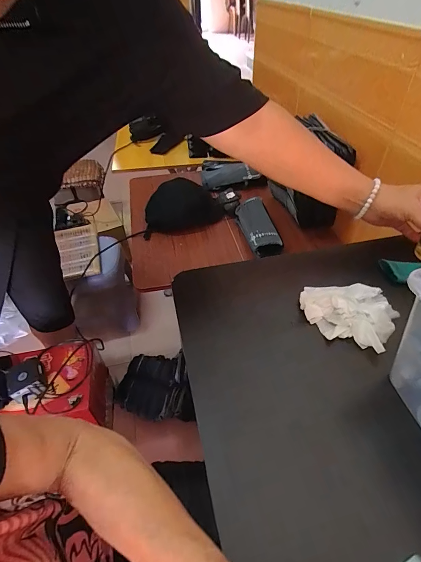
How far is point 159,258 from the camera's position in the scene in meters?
0.928

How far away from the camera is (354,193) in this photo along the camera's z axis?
48.1 cm

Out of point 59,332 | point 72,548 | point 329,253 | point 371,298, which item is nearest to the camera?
point 72,548

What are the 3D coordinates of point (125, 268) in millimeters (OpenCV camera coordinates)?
(-427, -60, 1606)

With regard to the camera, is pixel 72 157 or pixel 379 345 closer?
pixel 379 345

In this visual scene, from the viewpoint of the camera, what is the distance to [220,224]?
966mm

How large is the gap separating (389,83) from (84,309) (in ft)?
5.475

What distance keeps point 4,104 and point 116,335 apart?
3.460ft

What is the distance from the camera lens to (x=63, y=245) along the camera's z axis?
4.354 feet

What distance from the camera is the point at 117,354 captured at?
1305 millimetres

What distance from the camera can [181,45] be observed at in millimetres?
414

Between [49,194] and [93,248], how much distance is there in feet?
2.108

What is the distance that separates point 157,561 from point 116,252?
1.067 m

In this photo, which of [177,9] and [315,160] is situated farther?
[315,160]

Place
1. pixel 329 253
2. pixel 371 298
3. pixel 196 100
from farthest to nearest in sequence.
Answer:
1. pixel 196 100
2. pixel 329 253
3. pixel 371 298

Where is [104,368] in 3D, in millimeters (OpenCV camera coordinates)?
(-348, 285, 1046)

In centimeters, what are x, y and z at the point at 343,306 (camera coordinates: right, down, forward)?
(16.8, 3.2, 40.5)

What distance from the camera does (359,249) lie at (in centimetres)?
54.2

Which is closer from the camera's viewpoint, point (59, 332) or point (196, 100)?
point (196, 100)

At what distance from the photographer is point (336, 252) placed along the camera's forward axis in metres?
0.540

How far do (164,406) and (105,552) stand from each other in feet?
2.427

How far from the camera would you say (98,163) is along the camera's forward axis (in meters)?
1.915

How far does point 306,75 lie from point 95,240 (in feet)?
3.851
